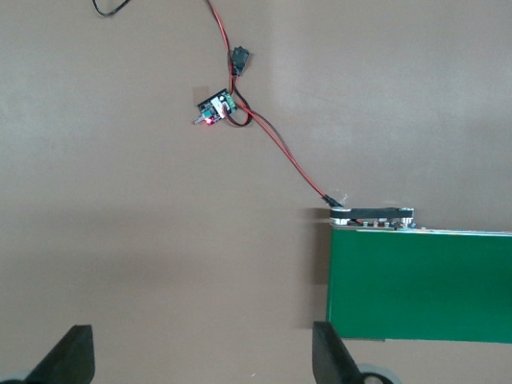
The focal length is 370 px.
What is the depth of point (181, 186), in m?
0.561
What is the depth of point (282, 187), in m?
0.557
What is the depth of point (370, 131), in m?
0.545
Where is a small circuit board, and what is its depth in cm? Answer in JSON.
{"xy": [213, 109], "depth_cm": 54.3}
